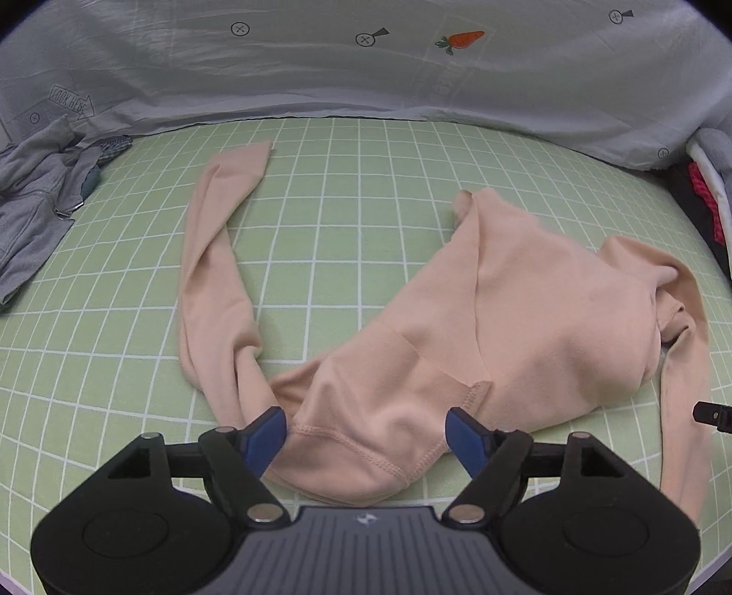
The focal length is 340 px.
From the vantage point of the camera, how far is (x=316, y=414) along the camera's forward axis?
176 mm

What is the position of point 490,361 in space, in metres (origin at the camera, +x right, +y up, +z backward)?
(0.080, -0.018, -0.207)

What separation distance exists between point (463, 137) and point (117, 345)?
1.714ft

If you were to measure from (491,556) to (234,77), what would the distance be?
63.5 centimetres

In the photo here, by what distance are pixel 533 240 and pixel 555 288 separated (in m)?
0.042

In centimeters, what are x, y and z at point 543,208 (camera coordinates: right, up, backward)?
(21.9, 15.4, -36.0)

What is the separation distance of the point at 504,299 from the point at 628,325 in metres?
0.100

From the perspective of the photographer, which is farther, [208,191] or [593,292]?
[208,191]

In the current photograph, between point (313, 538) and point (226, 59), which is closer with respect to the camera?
point (313, 538)

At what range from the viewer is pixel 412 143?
41.9cm

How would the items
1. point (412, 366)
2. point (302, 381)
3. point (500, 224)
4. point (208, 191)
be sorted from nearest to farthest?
point (412, 366) < point (302, 381) < point (500, 224) < point (208, 191)

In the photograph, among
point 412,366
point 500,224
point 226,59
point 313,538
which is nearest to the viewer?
point 313,538

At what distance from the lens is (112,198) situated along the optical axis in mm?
351

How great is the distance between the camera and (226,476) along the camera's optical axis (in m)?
0.073

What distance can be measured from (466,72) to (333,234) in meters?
0.381

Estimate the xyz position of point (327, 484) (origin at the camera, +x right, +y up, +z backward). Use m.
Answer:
(-0.020, -0.083, -0.173)

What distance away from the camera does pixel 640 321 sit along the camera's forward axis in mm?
196

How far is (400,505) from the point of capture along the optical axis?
0.619 feet

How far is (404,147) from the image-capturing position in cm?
41.1

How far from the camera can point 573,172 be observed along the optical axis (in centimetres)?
43.0

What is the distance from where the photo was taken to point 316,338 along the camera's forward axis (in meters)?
0.249

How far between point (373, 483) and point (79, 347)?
0.280 m

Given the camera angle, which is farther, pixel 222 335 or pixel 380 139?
pixel 380 139
